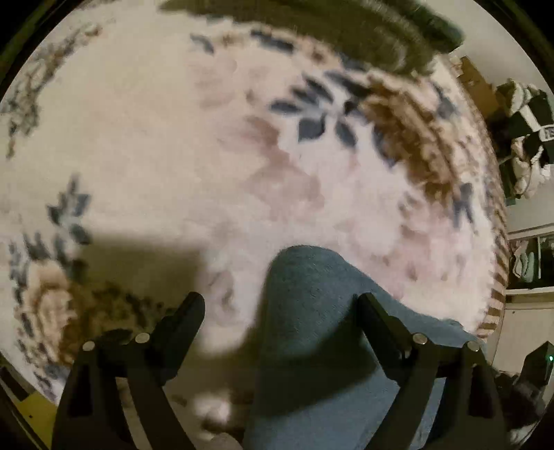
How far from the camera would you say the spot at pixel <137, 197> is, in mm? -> 116 mm
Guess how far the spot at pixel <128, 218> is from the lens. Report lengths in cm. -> 11.3 cm
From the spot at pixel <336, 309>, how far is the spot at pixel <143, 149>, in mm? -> 163 mm
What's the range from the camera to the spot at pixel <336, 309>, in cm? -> 11.1 cm
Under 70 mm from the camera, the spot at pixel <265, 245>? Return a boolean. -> false
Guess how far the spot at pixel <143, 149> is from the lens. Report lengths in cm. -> 11.9 cm
